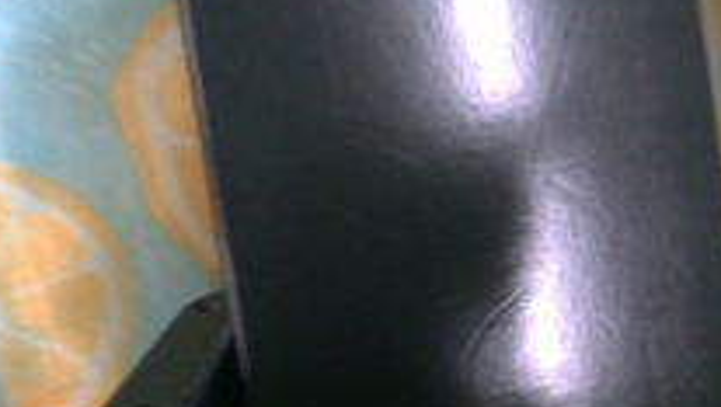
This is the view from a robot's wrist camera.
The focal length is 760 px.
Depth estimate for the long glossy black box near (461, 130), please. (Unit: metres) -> 0.07 metres
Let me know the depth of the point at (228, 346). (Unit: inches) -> 3 inches
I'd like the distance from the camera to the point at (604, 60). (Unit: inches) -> 3 inches
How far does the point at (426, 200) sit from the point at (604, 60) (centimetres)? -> 2 centimetres
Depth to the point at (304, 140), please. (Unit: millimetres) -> 72 millimetres
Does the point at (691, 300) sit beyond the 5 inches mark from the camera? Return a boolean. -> False
